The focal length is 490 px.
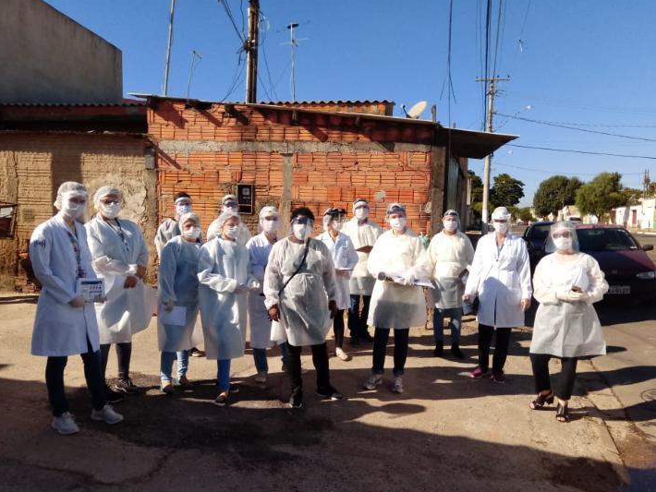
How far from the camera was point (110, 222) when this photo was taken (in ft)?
14.3

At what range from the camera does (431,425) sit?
4078mm

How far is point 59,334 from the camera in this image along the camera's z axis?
357 centimetres

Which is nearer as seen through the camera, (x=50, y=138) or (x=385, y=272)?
(x=385, y=272)

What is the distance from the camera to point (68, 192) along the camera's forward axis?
373 cm

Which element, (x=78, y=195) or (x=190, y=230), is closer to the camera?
(x=78, y=195)

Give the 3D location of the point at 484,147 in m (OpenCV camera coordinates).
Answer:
(3.28, -2.07, 10.37)

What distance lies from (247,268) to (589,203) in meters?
60.0

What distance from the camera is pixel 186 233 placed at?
4.62 meters

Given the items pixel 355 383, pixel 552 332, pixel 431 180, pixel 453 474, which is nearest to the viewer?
pixel 453 474

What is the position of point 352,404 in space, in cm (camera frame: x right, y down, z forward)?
(22, 145, 447)

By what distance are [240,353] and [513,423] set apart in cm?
243

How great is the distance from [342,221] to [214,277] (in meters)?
2.36

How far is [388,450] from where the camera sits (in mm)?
3583

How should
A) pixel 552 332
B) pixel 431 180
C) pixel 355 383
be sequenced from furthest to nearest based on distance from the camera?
pixel 431 180
pixel 355 383
pixel 552 332

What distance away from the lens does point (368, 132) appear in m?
8.74

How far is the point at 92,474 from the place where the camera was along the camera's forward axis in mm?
3127

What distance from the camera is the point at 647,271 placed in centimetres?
880

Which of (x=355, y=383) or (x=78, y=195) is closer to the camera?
(x=78, y=195)

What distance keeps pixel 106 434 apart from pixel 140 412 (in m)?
0.46

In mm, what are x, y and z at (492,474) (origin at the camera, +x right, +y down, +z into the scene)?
(1110, 1542, 3280)

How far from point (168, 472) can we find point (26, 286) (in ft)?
26.8

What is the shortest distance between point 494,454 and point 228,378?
2322 millimetres
